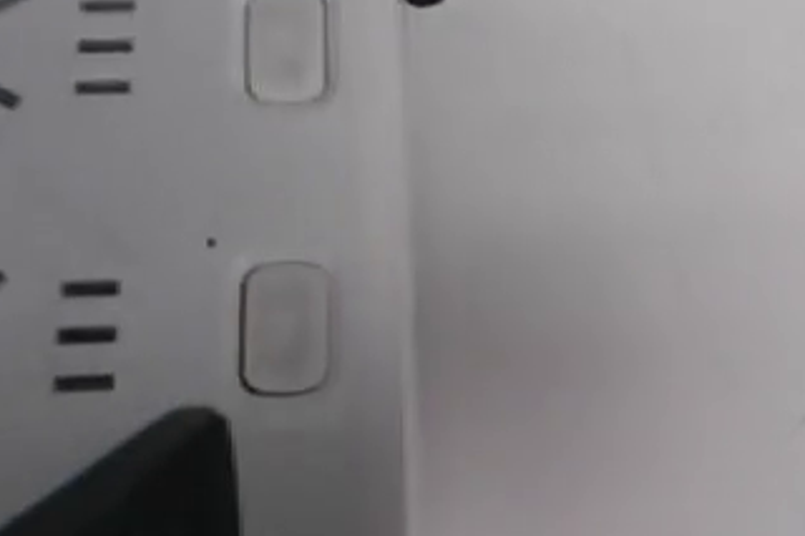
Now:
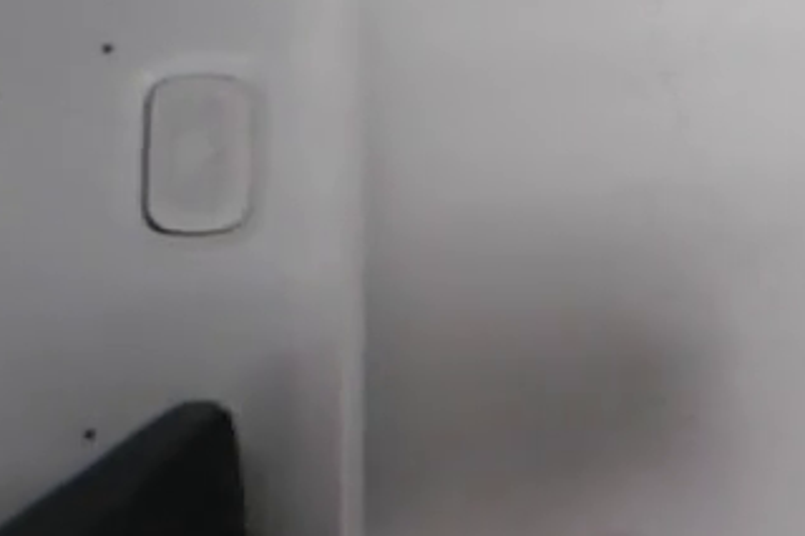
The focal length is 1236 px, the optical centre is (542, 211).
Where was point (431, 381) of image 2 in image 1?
[459, 533]
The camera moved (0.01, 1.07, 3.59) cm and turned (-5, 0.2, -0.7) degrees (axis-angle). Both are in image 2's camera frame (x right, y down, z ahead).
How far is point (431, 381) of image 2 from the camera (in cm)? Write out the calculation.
Same point in image 1: (459, 533)
Lens distortion: small
Corrected for the turn = (459, 533) rotated by (5, -0.2, 0.7) degrees = (453, 419)
Disparity in y = 419 - 381 = 38 px
Pixels from centre = 419 - 211 = 208 px
Depth = (focal length × move down - pixels from centre × move ahead) / disparity = (1236 × 1.07 - 208 × 3.59) / 38 = (1322.52 - 746.72) / 38 = 575.8 / 38 = 15.2 cm
